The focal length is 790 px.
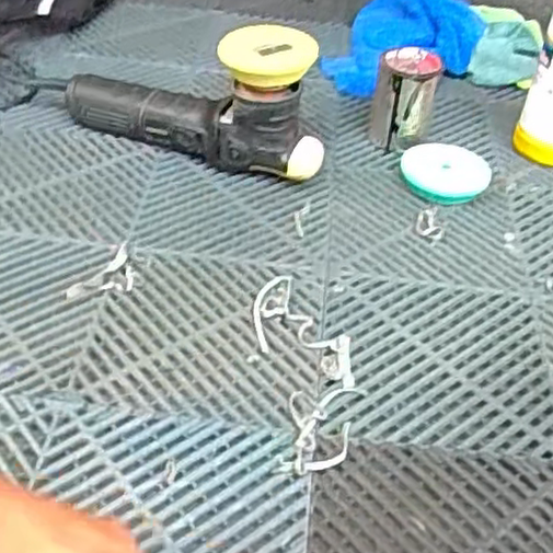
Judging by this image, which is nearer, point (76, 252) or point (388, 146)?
point (76, 252)

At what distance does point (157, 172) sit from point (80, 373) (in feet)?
1.016

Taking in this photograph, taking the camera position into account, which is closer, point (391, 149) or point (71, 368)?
point (71, 368)

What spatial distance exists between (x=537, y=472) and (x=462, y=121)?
53.9 centimetres

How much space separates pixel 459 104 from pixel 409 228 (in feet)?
0.988

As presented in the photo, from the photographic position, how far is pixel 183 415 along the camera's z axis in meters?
0.627

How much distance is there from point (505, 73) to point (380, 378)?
601mm

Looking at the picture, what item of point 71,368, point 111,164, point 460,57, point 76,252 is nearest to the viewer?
point 71,368

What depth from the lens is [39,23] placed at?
111.6 centimetres

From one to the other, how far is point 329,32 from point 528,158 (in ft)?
1.319

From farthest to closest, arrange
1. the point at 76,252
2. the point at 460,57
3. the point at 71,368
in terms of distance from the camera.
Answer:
the point at 460,57
the point at 76,252
the point at 71,368

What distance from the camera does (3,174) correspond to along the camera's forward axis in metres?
0.871

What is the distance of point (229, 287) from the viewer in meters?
0.742

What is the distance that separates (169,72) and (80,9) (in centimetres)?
23.6

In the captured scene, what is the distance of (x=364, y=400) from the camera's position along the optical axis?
2.132 feet

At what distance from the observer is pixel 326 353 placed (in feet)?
2.241

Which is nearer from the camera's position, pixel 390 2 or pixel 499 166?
pixel 499 166

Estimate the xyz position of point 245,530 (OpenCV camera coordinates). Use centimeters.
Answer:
(-2.1, 17.6, 55.3)

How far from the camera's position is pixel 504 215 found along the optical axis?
86.2cm

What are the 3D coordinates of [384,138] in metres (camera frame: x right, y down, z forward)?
(0.132, -0.169, 0.962)

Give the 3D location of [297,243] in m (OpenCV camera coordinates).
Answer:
(0.021, -0.033, 0.802)

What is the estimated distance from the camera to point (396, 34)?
1.114 m

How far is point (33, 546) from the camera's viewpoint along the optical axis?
0.712 feet
